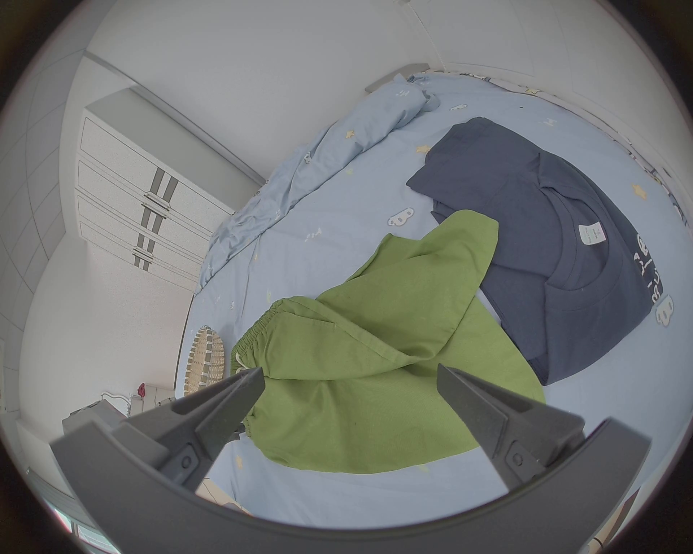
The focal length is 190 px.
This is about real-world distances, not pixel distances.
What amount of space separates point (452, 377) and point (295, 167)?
75.9 cm

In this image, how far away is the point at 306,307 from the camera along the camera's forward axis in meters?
0.28

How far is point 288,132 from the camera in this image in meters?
1.22

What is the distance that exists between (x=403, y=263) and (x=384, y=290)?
43 millimetres

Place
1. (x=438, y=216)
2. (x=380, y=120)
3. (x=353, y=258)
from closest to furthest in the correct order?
(x=438, y=216), (x=353, y=258), (x=380, y=120)

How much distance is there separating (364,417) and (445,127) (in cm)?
60.4

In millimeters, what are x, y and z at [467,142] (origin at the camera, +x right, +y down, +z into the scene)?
(241, -264, 275)

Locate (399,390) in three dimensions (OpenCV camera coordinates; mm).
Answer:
(67, 137, 201)

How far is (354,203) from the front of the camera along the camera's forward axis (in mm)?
418

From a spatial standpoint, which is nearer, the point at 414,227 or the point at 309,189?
the point at 414,227

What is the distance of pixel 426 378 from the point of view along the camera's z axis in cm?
19.0

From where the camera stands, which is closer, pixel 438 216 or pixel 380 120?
pixel 438 216

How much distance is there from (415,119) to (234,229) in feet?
2.87

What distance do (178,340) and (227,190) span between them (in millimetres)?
2900

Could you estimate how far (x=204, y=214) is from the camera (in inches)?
45.95

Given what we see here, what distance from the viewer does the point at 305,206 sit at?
566 millimetres

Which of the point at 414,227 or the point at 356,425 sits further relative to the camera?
the point at 414,227

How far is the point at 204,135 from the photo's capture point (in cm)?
105.0

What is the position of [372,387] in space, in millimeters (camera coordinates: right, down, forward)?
(36, 143, 221)

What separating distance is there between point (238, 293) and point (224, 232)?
496 millimetres

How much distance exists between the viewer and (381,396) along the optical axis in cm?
20.9

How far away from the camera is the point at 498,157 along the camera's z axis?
0.23 metres

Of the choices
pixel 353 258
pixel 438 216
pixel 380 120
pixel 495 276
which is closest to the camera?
pixel 495 276
